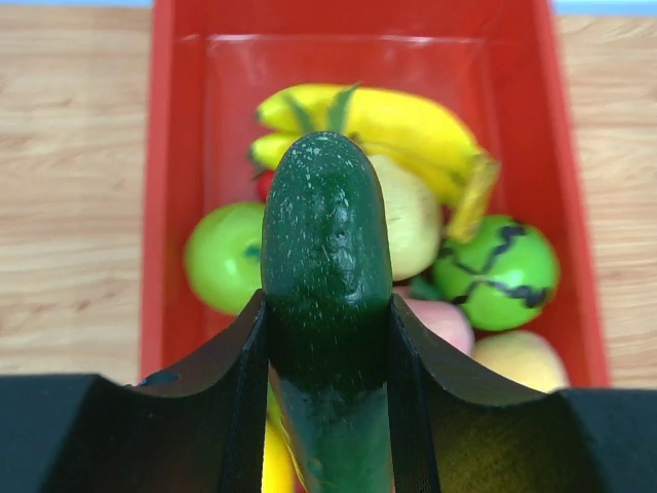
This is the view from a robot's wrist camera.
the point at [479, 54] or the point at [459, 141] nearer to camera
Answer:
the point at [459, 141]
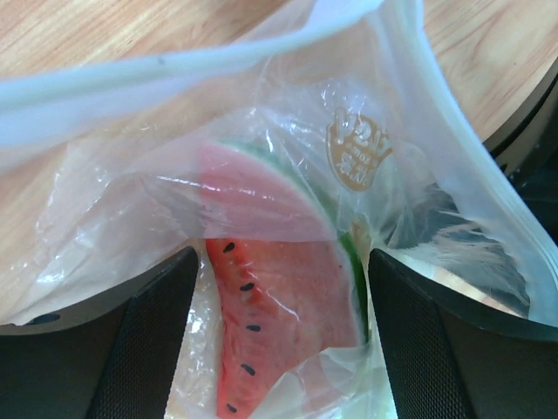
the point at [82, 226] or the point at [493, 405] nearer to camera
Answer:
the point at [493, 405]
